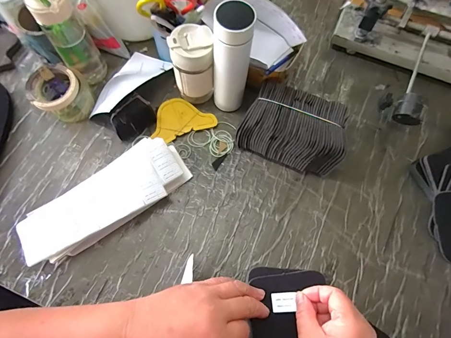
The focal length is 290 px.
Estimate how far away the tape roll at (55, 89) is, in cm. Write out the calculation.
Edge pixels: (30, 75), (92, 108)
Actual size ≈ 14.4 cm
Apparent size = √((92 − 30)² + (108 − 75)²) = 70 px
Depth = focal length × actual size ÷ apparent size = 290 × 14.4 ÷ 70 = 59.7 cm
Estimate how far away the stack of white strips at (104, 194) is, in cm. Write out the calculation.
Edge pixels: (23, 253), (178, 152)
Actual size ≈ 34.5 cm
Apparent size = √((178 − 23)² + (253 − 152)²) = 185 px
Depth = focal length × actual size ÷ apparent size = 290 × 34.5 ÷ 185 = 54.1 cm
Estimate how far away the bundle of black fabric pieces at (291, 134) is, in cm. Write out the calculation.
Edge pixels: (242, 121), (344, 154)
Actual size ≈ 21.4 cm
Apparent size = √((344 − 242)² + (154 − 121)²) = 107 px
Depth = focal length × actual size ÷ apparent size = 290 × 21.4 ÷ 107 = 58.0 cm
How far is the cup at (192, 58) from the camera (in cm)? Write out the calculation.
Edge pixels: (189, 23), (191, 103)
Actual size ≈ 15.9 cm
Apparent size = √((191 − 189)² + (103 − 23)²) = 80 px
Depth = focal length × actual size ÷ apparent size = 290 × 15.9 ÷ 80 = 57.6 cm
